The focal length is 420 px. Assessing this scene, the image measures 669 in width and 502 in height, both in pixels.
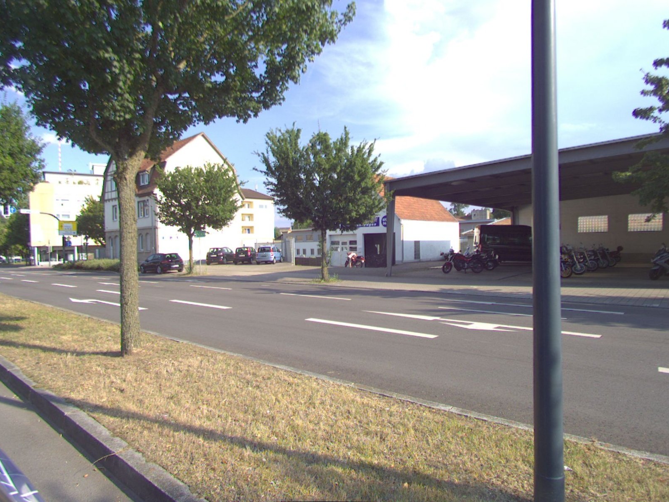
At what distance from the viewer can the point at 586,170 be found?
63.5 ft

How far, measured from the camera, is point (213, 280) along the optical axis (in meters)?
24.0

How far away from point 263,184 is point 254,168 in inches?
57.2

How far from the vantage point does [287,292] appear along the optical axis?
51.6 ft

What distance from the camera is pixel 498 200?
2955cm

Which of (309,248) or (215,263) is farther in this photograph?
(309,248)

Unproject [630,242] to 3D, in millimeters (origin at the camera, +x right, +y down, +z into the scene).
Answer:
(21678, -607, 31038)

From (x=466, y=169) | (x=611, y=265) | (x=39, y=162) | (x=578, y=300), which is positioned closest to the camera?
(x=578, y=300)

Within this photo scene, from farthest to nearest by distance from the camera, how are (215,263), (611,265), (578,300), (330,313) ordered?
(215,263) → (611,265) → (578,300) → (330,313)

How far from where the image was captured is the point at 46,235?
6585 centimetres

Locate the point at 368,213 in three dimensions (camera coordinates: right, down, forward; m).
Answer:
(1.55, -1.69, 19.15)

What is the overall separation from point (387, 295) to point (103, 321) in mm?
8844

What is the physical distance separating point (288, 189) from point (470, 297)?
10.7 metres

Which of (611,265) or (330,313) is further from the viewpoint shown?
(611,265)

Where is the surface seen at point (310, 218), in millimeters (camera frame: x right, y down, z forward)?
(-1125, -1482, 19725)

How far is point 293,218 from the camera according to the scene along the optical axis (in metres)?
20.4

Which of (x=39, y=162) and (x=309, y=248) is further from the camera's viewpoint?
(x=309, y=248)

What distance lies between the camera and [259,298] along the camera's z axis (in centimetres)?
1382

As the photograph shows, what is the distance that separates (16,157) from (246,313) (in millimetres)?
8872

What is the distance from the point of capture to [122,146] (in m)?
4.97

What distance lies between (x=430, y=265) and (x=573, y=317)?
22.1 metres

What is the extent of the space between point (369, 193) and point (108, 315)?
1184cm

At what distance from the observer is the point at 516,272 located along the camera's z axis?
23160mm
